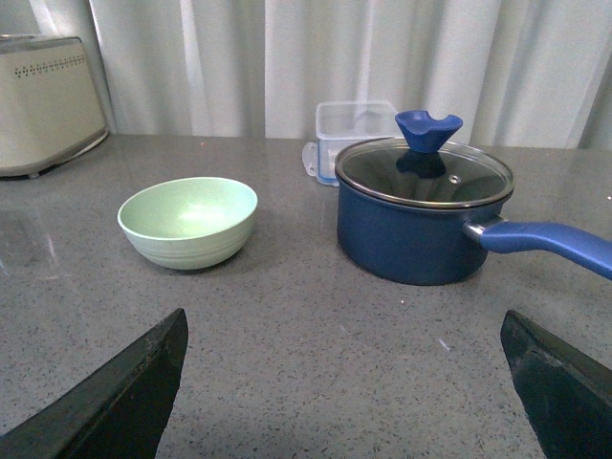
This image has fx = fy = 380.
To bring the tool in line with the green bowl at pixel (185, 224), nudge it left.
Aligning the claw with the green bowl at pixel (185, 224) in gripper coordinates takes 14.3 cm to the left and 13.3 cm down.
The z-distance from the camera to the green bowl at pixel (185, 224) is 42.4 cm.
